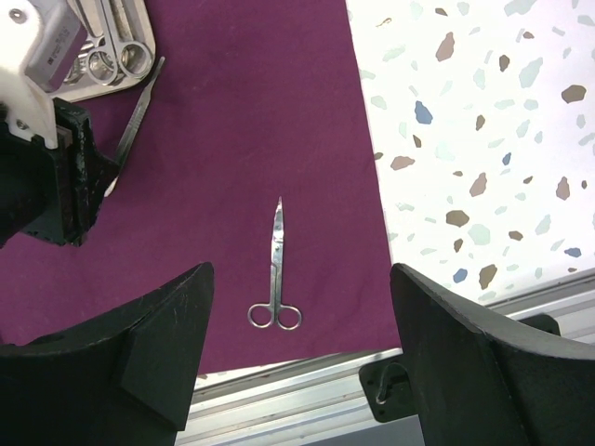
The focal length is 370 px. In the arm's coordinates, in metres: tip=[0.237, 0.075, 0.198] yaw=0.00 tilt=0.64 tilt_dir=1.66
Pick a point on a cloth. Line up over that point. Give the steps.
Cloth: at (255, 120)
Spot straight below the gripper: (317, 199)
Gap right in the picture ≈ -0.054 m
Gap up in the picture ≈ 0.069 m
Picture right, in the arm's axes = (cos(yaw), sin(yaw)) = (cos(0.00), sin(0.00)) = (1.000, 0.000)
Picture up, in the arm's axes = (-sin(yaw), cos(yaw)) = (0.000, 1.000)
Move = gap right · picture right + gap up · picture up = -0.054 · (1.000, 0.000) + 0.069 · (0.000, 1.000) = (-0.054, 0.069) m
Goal = tip + move = (0.237, 0.075) + (-0.054, 0.069) = (0.183, 0.144) m
Length of the move = √((-0.054)² + 0.069²) = 0.088 m
Lined up before moving (within 0.02 m)? 0.088 ≥ 0.02, so no
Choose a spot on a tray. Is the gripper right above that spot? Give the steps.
Tray: at (131, 18)
Spot straight below the gripper: (317, 199)
Gap right in the picture ≈ -0.151 m
Gap up in the picture ≈ 0.150 m
Picture right, in the arm's axes = (cos(yaw), sin(yaw)) = (cos(0.00), sin(0.00)) = (1.000, 0.000)
Picture up, in the arm's axes = (-sin(yaw), cos(yaw)) = (0.000, 1.000)
Move = gap right · picture right + gap up · picture up = -0.151 · (1.000, 0.000) + 0.150 · (0.000, 1.000) = (-0.151, 0.150) m
Goal = tip + move = (0.237, 0.075) + (-0.151, 0.150) = (0.086, 0.225) m
Length of the move = √((-0.151)² + 0.150²) = 0.213 m
Lined up (within 0.02 m)? 0.213 ≥ 0.02, so no
